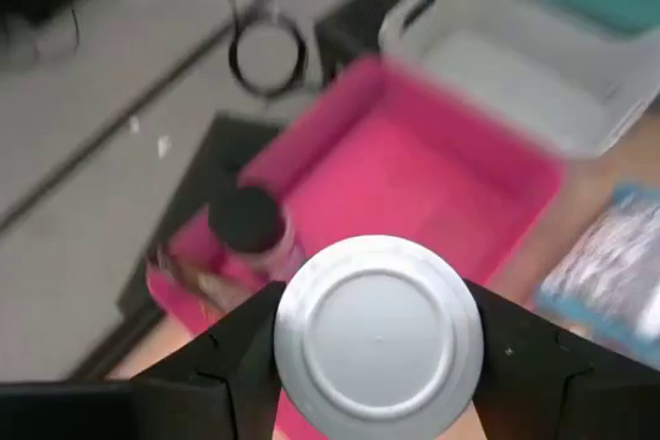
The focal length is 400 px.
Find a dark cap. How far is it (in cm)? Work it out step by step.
Location: (245, 213)
Edge pixels: (226, 193), (270, 248)
Size in pixels = √((270 − 226)² + (248 − 193)²) = 70 px
Actual size ≈ 4.3 cm
Depth = focal length × actual size ÷ size in pixels = 400 × 4.3 ÷ 70 = 24.6 cm
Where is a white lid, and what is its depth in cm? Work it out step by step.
Location: (378, 336)
Edge pixels: (275, 337), (482, 337)
Size in pixels = 482 − 275 = 207 px
Actual size ≈ 4.2 cm
Depth = focal length × actual size ÷ size in pixels = 400 × 4.2 ÷ 207 = 8.1 cm
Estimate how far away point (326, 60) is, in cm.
82.9
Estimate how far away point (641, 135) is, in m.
0.344
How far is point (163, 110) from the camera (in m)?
1.504
